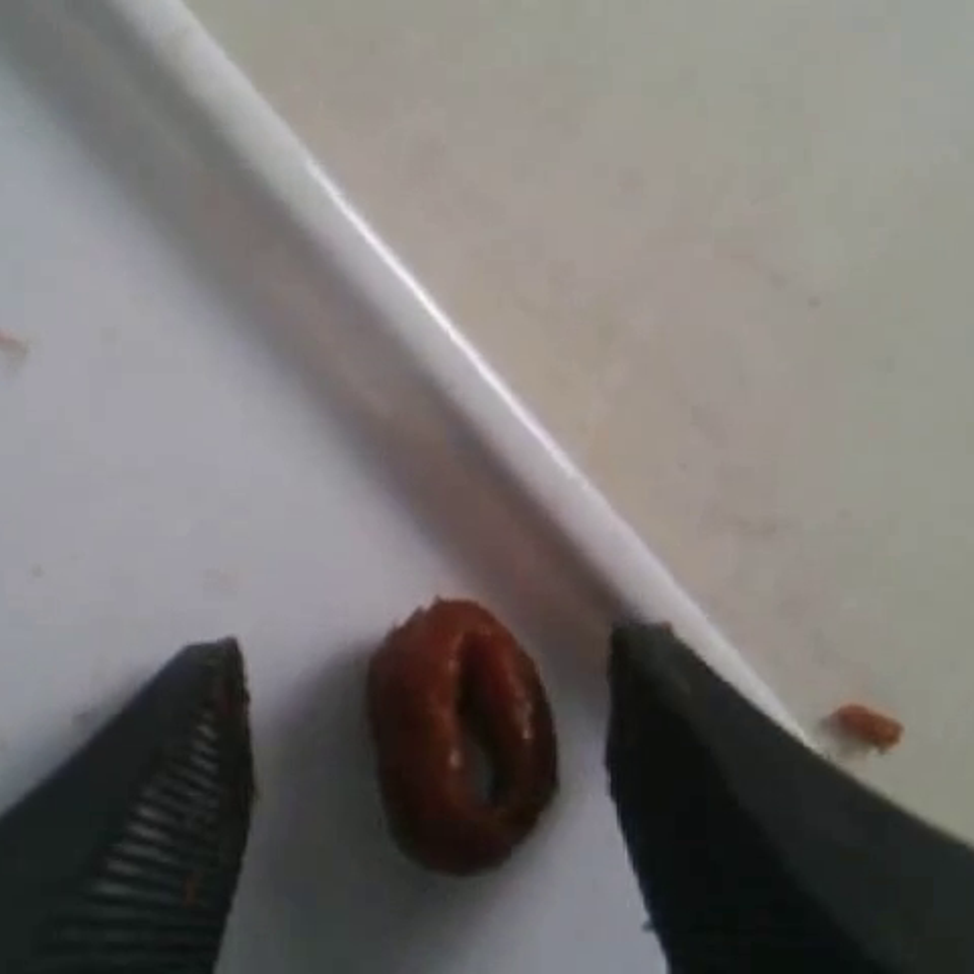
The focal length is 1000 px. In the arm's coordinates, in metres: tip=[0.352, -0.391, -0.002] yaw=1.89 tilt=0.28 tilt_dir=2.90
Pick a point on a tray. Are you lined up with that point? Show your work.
Tray: at (11, 528)
Where the gripper would land: (424, 708)
Gap right in the picture ≈ -0.050 m
Gap up in the picture ≈ 0.020 m
Picture right, in the arm's axes = (cos(yaw), sin(yaw)) = (cos(1.89), sin(1.89)) = (-0.314, 0.949)
Picture up, in the arm's axes = (-sin(yaw), cos(yaw)) = (-0.949, -0.314)
Move = gap right · picture right + gap up · picture up = -0.050 · (-0.314, 0.949) + 0.020 · (-0.949, -0.314) = (-0.003, -0.054) m
Target = tip + move = (0.352, -0.391) + (-0.003, -0.054) = (0.349, -0.445) m
Length of the move = √((-0.003)² + (-0.054)²) = 0.054 m
Lined up (within 0.02 m)? 0.054 ≥ 0.02, so no
